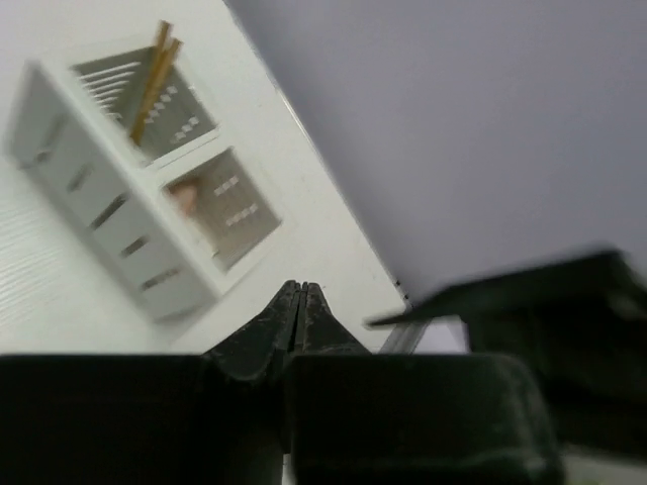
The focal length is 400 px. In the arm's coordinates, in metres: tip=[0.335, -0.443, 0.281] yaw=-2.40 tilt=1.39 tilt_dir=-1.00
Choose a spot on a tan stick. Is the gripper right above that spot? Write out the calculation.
Tan stick: at (163, 73)
Where the gripper would land: (91, 364)
Error right in the picture ≈ -0.033 m (measured in the arm's xy plane; from this camera angle, the point appears right of the landing spot)
Error up in the picture ≈ 0.193 m
Picture right, in the arm's axes = (cos(yaw), sin(yaw)) = (cos(-2.40), sin(-2.40)) = (-0.737, -0.675)
Picture up, in the arm's axes = (-sin(yaw), cos(yaw)) = (0.675, -0.737)
Move = error right × picture right + error up × picture up = -0.033 × (-0.737, -0.675) + 0.193 × (0.675, -0.737) = (0.155, -0.120) m
Target = tip + move = (0.335, -0.443) + (0.155, -0.120) = (0.490, -0.563) m
Length of the move = √(0.155² + (-0.120)²) = 0.196 m
Lined up (within 0.02 m)? 0.196 ≥ 0.02, so no
